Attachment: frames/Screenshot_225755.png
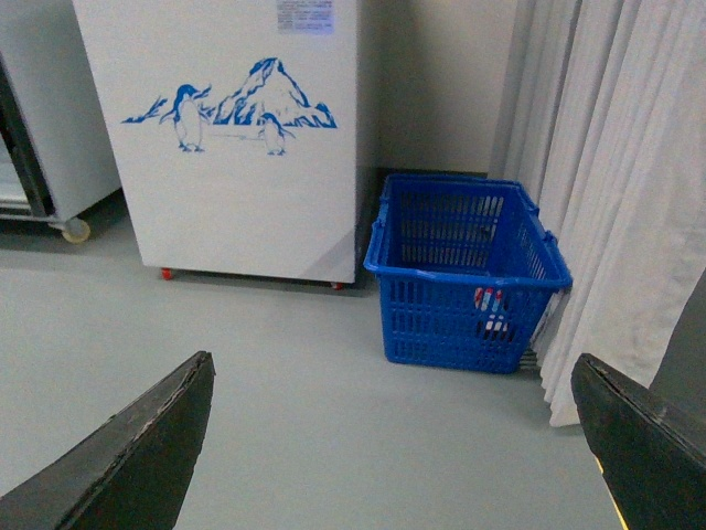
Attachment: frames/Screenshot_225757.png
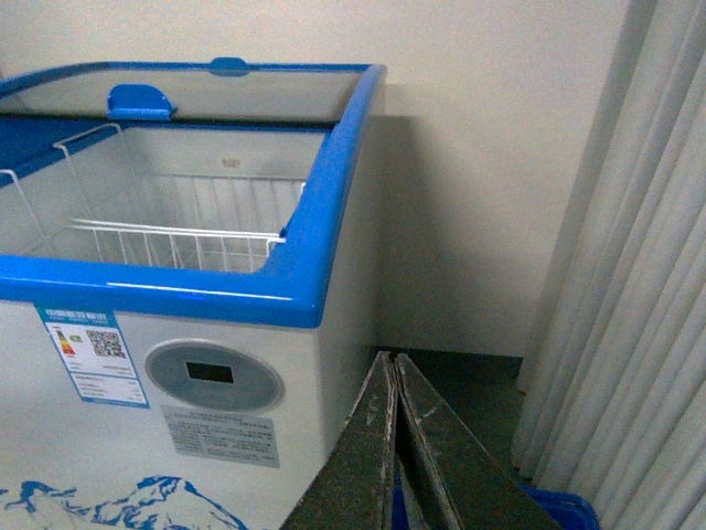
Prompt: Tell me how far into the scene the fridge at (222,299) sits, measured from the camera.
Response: Along the camera's viewing axis, the fridge at (222,299) is 30.5 cm out.

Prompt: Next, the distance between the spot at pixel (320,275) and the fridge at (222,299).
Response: The real-world distance between the spot at pixel (320,275) and the fridge at (222,299) is approximately 7.1 cm.

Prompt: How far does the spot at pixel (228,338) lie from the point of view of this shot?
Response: Along the camera's viewing axis, the spot at pixel (228,338) is 32.6 cm out.

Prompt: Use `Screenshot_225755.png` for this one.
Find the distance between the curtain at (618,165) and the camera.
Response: The curtain at (618,165) sits 58.4 cm from the camera.

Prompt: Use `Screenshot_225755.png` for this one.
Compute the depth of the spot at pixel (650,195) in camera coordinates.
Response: The camera is separated from the spot at pixel (650,195) by 52.4 cm.

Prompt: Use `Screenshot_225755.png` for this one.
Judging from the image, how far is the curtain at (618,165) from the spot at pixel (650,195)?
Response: The real-world distance between the curtain at (618,165) and the spot at pixel (650,195) is approximately 7.9 cm.

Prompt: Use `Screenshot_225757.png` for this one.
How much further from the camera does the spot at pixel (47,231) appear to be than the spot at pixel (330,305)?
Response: The additional distance from the camera to the spot at pixel (47,231), beyond the spot at pixel (330,305), is 29.7 cm.

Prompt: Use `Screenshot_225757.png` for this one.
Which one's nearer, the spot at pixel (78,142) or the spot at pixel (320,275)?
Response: Of the spot at pixel (78,142) and the spot at pixel (320,275), nearest the camera position is the spot at pixel (320,275).

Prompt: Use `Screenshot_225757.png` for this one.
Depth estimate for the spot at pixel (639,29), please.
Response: By my estimate, the spot at pixel (639,29) is 65.6 cm from the camera.

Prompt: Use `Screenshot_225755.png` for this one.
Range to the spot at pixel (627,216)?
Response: From where the picture was taken, the spot at pixel (627,216) is about 55.3 cm away.

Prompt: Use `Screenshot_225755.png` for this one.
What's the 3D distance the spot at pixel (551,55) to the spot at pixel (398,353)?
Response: The vector from the spot at pixel (551,55) to the spot at pixel (398,353) has a length of 64.9 cm.

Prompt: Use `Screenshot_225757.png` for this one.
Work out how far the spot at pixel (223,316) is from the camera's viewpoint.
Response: The camera depth at the spot at pixel (223,316) is 31.3 cm.

